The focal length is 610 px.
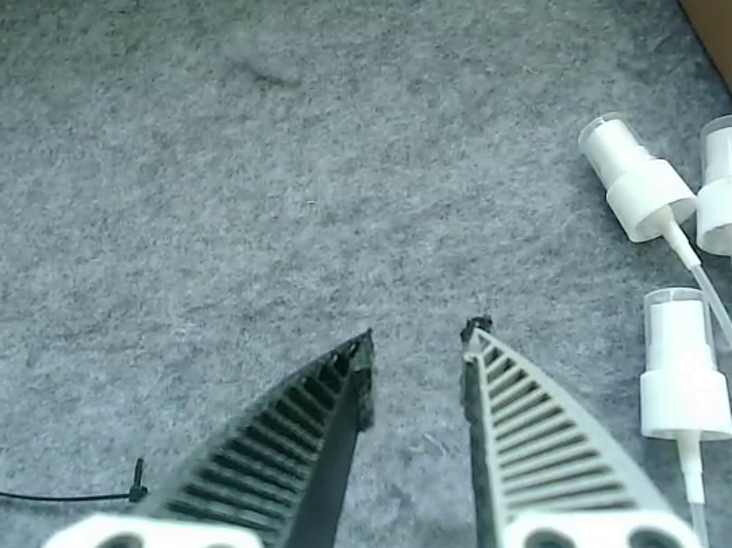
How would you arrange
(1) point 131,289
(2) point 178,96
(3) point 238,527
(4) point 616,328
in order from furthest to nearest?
(2) point 178,96, (1) point 131,289, (4) point 616,328, (3) point 238,527

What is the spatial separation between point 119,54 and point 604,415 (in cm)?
25.8

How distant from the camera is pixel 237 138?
25.5cm

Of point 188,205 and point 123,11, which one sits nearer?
point 188,205

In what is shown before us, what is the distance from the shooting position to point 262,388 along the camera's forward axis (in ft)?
0.696

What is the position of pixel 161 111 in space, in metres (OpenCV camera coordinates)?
(-0.089, -0.071, 0.269)

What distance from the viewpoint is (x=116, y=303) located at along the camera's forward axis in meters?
0.238

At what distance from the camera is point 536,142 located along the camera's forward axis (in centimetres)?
22.3

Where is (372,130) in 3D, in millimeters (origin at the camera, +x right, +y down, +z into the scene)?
(2, -57, 241)

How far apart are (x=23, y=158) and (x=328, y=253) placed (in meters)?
0.154

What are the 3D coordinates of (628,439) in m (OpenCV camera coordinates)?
(0.078, 0.049, 0.180)

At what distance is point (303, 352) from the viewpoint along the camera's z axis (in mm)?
213

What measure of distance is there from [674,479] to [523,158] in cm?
11.7

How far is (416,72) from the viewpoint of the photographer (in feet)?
0.808

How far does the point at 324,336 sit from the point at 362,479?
0.161 ft

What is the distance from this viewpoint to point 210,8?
0.285m

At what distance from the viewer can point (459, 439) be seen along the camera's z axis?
0.626 ft

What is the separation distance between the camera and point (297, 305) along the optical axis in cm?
22.1

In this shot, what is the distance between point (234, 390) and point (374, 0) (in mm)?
175

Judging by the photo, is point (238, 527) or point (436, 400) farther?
point (436, 400)

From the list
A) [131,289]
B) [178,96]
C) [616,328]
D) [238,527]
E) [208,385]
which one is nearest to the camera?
[238,527]

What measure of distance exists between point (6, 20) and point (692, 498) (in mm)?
363
